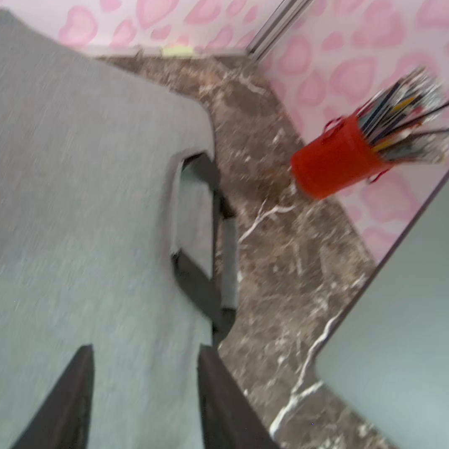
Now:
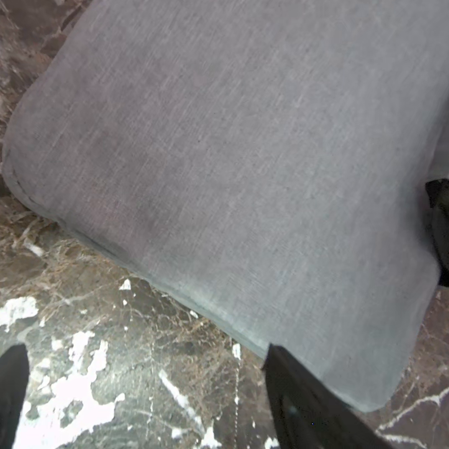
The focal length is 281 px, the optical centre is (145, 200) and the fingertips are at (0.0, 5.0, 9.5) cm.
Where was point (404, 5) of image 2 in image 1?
[96, 163]
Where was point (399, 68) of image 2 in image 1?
[110, 199]
